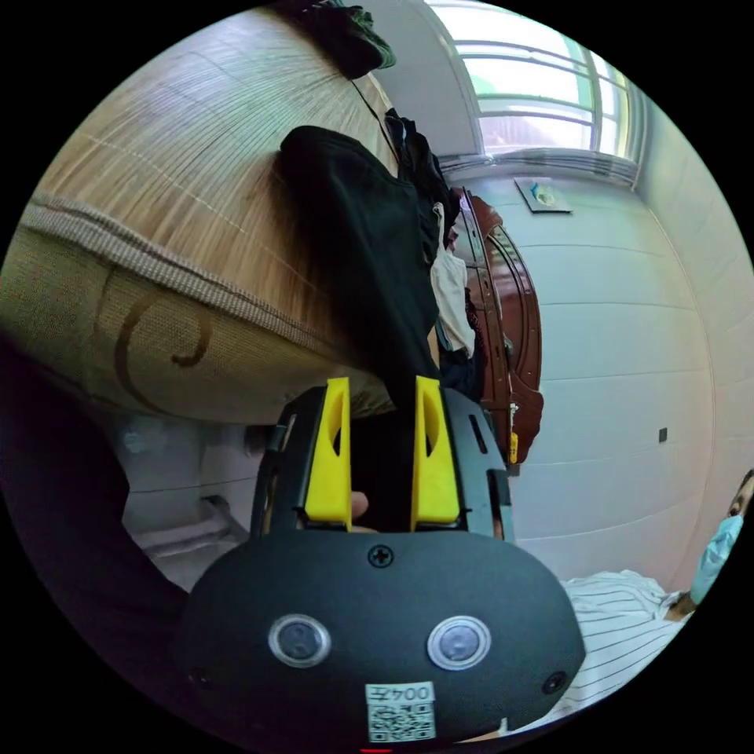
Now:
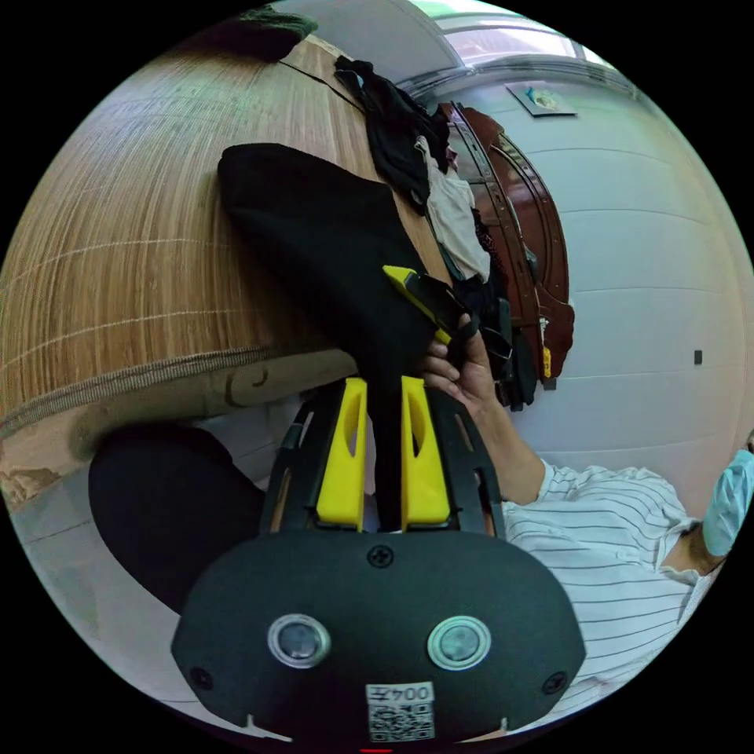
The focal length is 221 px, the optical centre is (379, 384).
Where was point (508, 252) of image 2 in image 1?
[488, 337]
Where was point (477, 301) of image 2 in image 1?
[460, 374]
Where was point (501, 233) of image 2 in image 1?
[484, 318]
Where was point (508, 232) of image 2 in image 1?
[490, 318]
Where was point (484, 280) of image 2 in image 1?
[469, 354]
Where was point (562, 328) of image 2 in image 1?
[530, 415]
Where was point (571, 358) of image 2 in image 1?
[536, 445]
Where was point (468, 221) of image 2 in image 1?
[460, 296]
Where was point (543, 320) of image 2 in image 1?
[514, 406]
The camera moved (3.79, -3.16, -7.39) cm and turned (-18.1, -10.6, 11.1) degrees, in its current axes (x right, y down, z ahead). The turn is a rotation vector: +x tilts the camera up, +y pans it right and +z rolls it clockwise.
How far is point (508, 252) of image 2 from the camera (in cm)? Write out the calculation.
Match in image 1: (488, 337)
Lens distortion: too large to triangulate
Depth by eye ≈ 108.2 cm
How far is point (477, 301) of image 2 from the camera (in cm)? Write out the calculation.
Match in image 1: (460, 374)
Lens distortion: too large to triangulate
Depth by eye ≈ 78.4 cm
